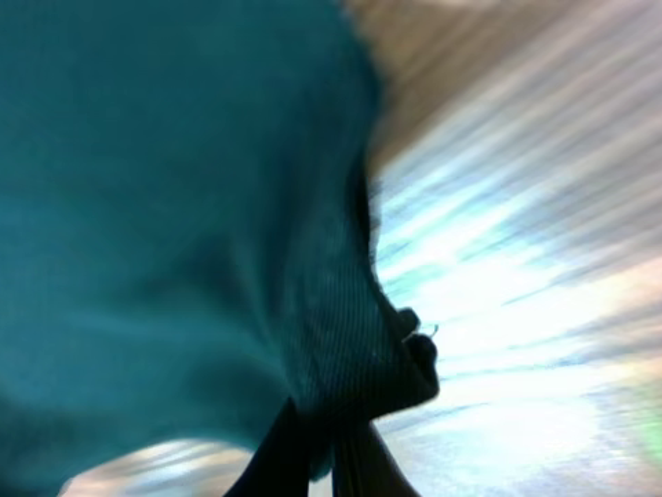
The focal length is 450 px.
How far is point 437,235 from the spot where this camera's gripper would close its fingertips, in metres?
0.055

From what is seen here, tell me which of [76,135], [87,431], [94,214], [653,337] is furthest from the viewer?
[87,431]

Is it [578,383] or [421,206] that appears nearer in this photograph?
[421,206]

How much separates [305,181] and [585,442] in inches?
5.11

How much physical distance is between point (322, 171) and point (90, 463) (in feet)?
1.104

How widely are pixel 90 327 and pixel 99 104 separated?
132mm

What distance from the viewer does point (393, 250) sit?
5.04 inches

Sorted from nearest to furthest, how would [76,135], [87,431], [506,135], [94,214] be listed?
[506,135] < [76,135] < [94,214] < [87,431]

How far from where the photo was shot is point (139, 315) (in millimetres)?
192

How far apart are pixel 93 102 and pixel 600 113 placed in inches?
5.08

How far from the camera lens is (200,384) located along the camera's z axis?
0.216 m

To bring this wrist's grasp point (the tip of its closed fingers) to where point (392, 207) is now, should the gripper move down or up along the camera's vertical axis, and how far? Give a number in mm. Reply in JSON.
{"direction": "up", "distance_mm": 45}

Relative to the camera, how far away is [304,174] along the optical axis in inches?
4.67

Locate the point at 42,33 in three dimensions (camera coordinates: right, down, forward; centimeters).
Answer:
(-7.8, -5.8, 11.7)

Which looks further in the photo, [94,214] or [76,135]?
[94,214]

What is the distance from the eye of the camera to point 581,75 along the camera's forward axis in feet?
0.282

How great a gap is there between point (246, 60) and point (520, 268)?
0.283ft

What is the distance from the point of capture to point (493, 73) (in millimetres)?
91

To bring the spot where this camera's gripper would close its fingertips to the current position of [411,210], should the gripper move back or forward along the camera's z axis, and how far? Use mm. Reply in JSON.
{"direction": "forward", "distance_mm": 23}

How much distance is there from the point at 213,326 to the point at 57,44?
108mm

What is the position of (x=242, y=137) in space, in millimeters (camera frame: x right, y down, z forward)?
(-24, -29, 118)

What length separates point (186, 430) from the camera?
258 millimetres

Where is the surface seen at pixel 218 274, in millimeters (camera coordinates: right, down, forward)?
(-39, 9, 156)

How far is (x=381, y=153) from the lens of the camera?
110 millimetres

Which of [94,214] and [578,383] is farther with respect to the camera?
[94,214]

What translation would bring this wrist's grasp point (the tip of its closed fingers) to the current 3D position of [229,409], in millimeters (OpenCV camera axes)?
(-48, 46, 129)

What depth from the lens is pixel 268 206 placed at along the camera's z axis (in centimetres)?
12.9
